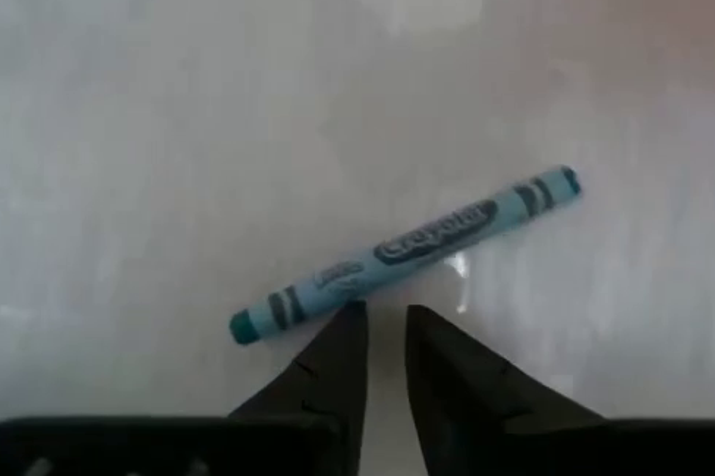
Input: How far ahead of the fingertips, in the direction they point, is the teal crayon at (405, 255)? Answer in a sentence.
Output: In the pointing direction, the distance still to close between the jaws and the teal crayon at (405, 255) is 0.5 centimeters.
